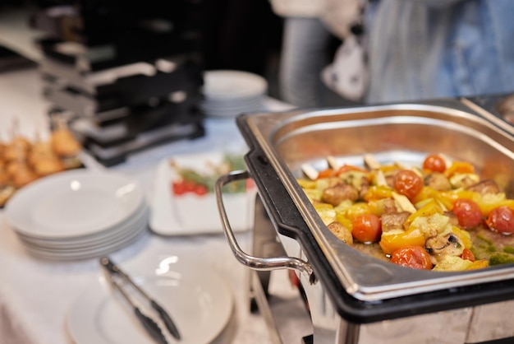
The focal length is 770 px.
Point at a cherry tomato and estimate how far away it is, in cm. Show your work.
Location: (412, 258)
Edges: (392, 254), (431, 261)
Size in the image = √((431 − 392)² + (261 − 254)²) = 40 px
Physical size ≈ 3.8 cm
Distance from the camera = focal length × physical size / size in the image = 770 × 3.8 / 40 = 73.2 cm
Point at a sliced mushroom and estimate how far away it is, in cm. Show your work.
Location: (444, 246)
Edges: (424, 248), (463, 244)
Size in the image = √((463 − 424)² + (248 − 244)²) = 39 px
Physical size ≈ 3.8 cm
Distance from the camera = focal length × physical size / size in the image = 770 × 3.8 / 39 = 75.0 cm
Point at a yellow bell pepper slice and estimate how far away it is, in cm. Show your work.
Location: (401, 240)
Edges: (379, 244), (424, 235)
Size in the image = √((424 − 379)² + (244 − 235)²) = 46 px
Physical size ≈ 4.4 cm
Distance from the camera = focal length × physical size / size in the image = 770 × 4.4 / 46 = 73.7 cm
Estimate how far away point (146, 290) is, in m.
0.904
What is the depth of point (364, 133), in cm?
95.2
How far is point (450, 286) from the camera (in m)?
0.619
